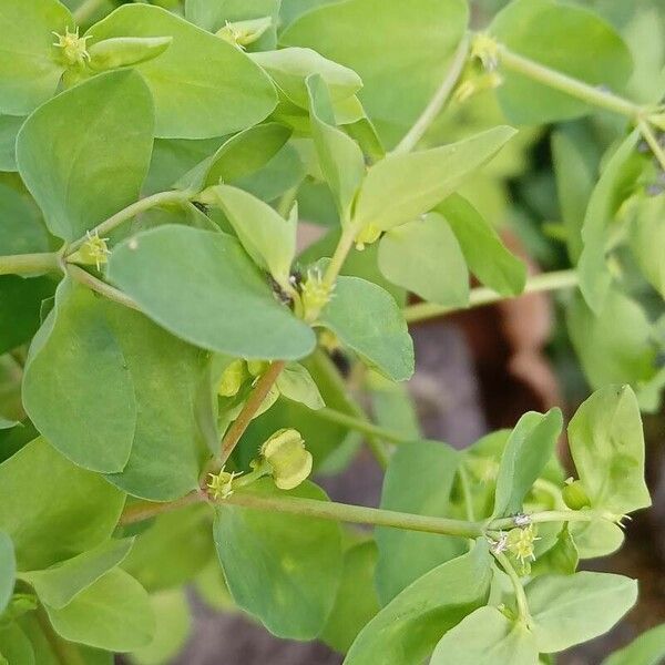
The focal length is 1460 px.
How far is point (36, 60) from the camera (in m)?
0.067
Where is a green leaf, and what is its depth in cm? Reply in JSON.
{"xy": [121, 395], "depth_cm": 6.2}
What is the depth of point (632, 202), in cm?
8.4
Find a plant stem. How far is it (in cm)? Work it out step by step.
Location: (355, 514)
Edges: (228, 497), (481, 532)
Size in pixels = √((481 − 228)² + (532 − 497)²) = 255 px
Actual size ≈ 1.1 cm
Distance = focal length × actual size ÷ size in pixels = 1460 × 1.1 ÷ 255 = 6.3 cm
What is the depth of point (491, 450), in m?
0.082
